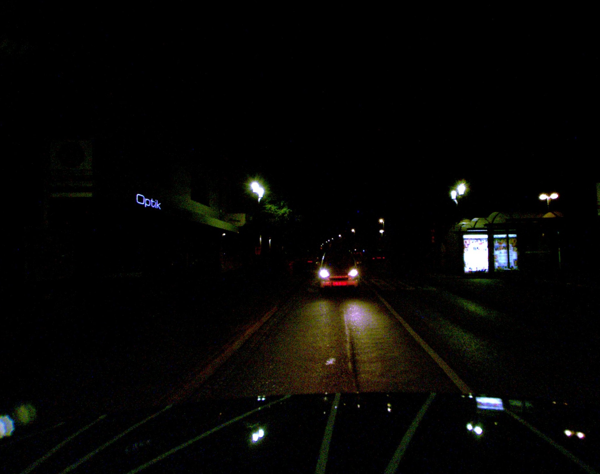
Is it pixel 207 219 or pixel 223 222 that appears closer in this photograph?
pixel 207 219

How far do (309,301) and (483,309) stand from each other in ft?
17.4

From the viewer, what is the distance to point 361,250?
61.5 metres

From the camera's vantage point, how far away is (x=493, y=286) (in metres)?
10.5

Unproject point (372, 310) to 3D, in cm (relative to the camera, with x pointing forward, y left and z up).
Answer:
(738, -195, -199)

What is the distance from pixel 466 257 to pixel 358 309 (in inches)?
328

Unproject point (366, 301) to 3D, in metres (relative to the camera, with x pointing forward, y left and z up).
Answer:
(8.75, -2.12, -2.06)

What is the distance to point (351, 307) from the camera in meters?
7.99

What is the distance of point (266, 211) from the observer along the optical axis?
18.3m

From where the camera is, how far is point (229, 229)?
17738 mm

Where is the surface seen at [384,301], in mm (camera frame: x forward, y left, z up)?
(8493, -2621, -2033)

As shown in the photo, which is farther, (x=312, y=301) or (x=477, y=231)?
(x=477, y=231)

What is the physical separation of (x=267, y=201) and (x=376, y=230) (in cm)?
5446

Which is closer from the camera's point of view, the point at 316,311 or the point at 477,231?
the point at 316,311

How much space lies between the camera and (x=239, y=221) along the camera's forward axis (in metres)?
19.4

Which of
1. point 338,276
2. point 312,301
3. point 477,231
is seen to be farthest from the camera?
point 477,231

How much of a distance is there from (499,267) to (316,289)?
551 inches

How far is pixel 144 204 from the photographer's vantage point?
1038cm

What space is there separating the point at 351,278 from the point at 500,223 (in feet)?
20.3

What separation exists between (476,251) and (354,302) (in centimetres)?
802

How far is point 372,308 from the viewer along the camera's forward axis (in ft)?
25.0

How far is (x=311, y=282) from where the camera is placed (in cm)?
1503

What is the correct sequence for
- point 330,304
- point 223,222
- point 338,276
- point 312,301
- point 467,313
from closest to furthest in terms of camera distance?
1. point 467,313
2. point 330,304
3. point 312,301
4. point 338,276
5. point 223,222
